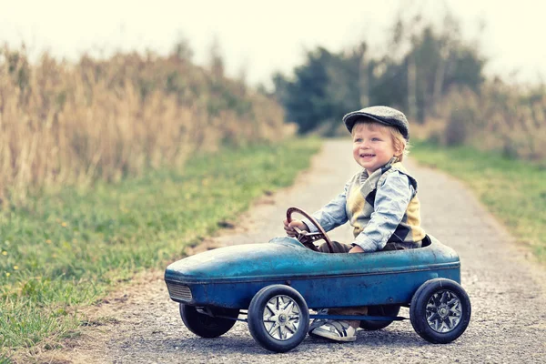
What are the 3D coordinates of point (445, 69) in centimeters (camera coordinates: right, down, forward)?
(1043, -680, 4962)

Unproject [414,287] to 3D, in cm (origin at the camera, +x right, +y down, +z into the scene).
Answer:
(80, 60, 466)

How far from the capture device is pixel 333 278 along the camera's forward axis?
4469 millimetres

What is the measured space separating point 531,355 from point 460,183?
10.3m

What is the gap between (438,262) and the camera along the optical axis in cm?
473

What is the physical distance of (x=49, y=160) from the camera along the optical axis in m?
11.0

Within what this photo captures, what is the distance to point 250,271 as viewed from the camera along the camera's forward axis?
4.30 metres

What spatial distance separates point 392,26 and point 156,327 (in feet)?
145

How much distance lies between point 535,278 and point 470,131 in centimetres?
1728

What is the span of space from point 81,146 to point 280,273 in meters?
8.31

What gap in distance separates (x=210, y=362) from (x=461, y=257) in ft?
13.6

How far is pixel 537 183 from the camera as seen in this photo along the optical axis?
13.9 m

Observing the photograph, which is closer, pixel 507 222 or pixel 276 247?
pixel 276 247

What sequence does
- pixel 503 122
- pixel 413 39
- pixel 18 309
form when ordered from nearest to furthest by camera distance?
pixel 18 309
pixel 503 122
pixel 413 39

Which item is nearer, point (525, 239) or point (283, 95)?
point (525, 239)

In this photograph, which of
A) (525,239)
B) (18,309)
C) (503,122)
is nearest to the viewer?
(18,309)

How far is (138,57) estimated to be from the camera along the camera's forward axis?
1575cm

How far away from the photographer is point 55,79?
11914 mm

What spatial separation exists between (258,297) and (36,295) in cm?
208

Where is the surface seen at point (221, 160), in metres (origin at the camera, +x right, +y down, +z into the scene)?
(-1.02, -0.42, 16.20)

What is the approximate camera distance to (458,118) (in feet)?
81.4

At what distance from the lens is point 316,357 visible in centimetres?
419
